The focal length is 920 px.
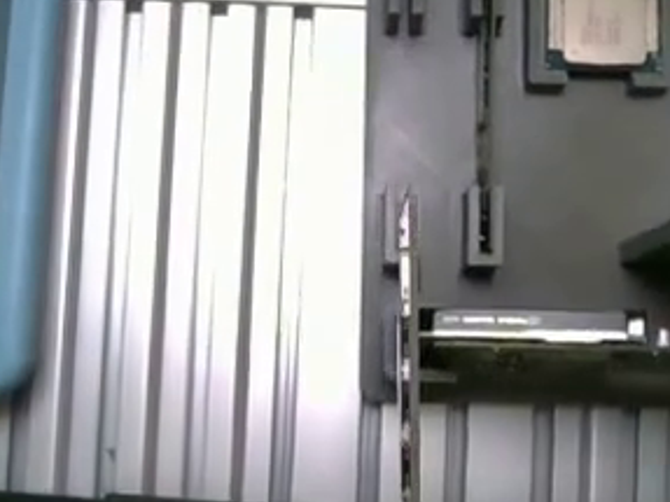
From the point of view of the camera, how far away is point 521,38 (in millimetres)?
430

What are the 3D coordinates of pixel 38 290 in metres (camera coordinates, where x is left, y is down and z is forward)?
(0.127, 0.017, 0.395)

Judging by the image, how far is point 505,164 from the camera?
42.2 cm

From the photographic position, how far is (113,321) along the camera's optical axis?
1.375 feet

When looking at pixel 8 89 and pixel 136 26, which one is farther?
pixel 136 26

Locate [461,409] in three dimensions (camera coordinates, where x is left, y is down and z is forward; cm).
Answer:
(-5.7, 7.2, 41.4)

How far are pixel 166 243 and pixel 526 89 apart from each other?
17.9 centimetres

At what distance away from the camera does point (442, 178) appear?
16.55 inches

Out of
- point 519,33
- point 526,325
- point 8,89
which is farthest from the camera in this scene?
point 519,33

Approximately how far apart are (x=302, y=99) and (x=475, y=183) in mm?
90

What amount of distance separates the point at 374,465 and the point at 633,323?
0.14 metres

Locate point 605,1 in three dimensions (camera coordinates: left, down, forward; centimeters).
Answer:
(-12.2, -11.2, 42.0)

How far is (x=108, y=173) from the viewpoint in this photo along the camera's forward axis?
1.407 feet

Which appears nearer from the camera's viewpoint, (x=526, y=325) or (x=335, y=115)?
(x=526, y=325)

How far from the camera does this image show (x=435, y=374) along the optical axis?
1.231 ft

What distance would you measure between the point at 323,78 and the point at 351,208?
63 mm

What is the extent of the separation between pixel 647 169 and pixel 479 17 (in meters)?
0.10

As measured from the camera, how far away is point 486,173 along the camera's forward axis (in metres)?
0.42

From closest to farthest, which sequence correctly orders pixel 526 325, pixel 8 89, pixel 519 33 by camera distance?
pixel 526 325 < pixel 8 89 < pixel 519 33

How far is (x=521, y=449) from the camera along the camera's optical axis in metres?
0.41

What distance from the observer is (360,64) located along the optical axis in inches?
17.29

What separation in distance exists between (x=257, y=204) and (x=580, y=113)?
153mm

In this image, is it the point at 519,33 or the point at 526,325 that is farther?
the point at 519,33
